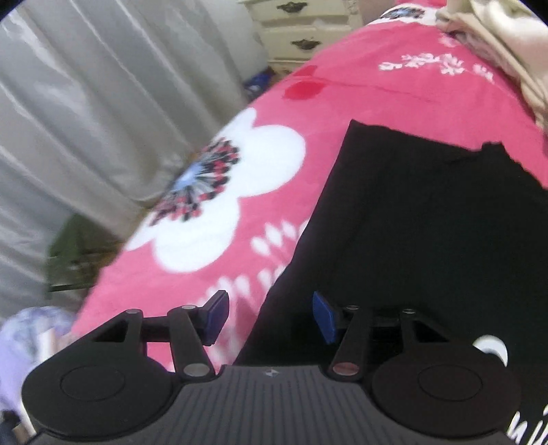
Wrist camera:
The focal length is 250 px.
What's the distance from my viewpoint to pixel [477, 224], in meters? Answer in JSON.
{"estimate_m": 0.151}

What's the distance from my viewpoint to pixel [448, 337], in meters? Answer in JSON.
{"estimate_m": 0.065}

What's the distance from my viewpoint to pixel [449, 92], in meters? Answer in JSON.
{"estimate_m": 0.215}

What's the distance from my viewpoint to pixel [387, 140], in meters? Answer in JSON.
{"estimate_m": 0.207}

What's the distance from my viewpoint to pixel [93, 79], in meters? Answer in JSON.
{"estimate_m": 0.631}

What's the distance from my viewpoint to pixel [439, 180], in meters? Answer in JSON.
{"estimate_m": 0.176}

